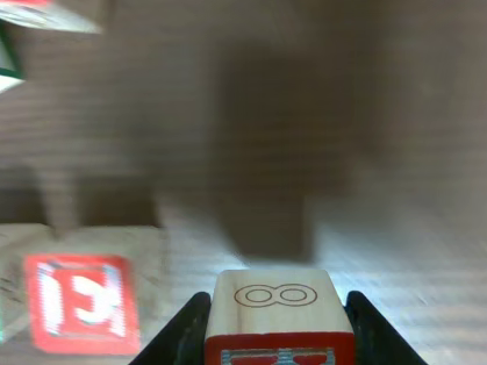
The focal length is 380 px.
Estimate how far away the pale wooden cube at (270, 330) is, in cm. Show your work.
Real size ≈ 2.9 cm
Edge pixels: (207, 330), (351, 330)
Size in pixels = 351 - 207 = 144 px
Distance = focal length * real size / size in pixels = 380 * 2.9 / 144 = 7.7 cm
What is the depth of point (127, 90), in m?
0.13
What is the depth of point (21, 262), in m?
0.12
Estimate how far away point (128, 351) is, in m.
0.11
